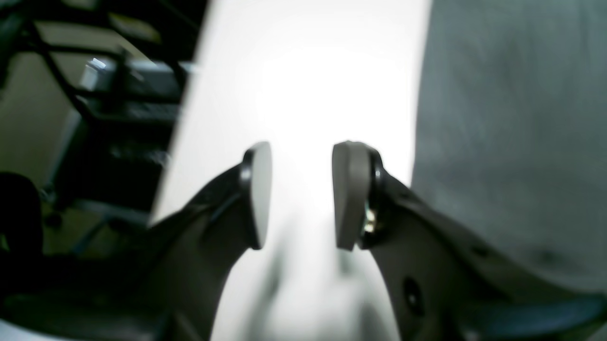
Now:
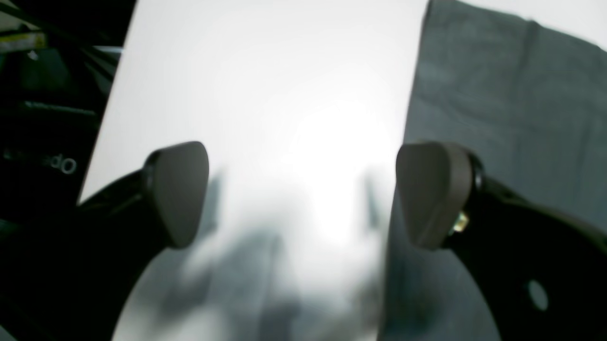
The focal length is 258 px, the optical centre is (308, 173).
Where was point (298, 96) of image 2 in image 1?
[340, 24]
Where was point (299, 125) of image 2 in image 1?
[341, 42]
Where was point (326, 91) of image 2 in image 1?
[362, 18]
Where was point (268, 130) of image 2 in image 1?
[317, 48]
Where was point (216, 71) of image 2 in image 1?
[281, 19]
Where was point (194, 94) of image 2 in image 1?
[266, 35]
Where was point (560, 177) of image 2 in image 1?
[576, 50]
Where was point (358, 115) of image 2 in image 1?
[387, 29]
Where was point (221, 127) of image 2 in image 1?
[284, 52]
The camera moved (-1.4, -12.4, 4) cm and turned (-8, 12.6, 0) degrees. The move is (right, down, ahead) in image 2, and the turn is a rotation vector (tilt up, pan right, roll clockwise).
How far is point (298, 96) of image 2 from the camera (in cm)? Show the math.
In image 1: (340, 24)
Lens distortion: small
Without the rotation = (340, 24) rotated by (8, -12.6, 0) degrees = (283, -28)
Parallax in y = -28 − 96 = -124 px
Pixels from centre = -28 − 173 = -201 px
Depth = (focal length × move down − pixels from centre × move ahead) / parallax = (258 × (-12.4) − (-201) × 4) / (-124) = (-3199.2 − (-804)) / (-124) = -2395.2 / (-124) = 19.3 cm
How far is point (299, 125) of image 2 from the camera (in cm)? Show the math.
In image 1: (341, 42)
Lens distortion: small
Without the rotation = (341, 42) rotated by (8, -12.6, 0) degrees = (284, -6)
Parallax in y = -6 − 125 = -131 px
Pixels from centre = -6 − 173 = -179 px
Depth = (focal length × move down − pixels from centre × move ahead) / parallax = (258 × (-12.4) − (-179) × 4) / (-131) = (-3199.2 − (-716)) / (-131) = -2483.2 / (-131) = 19.0 cm
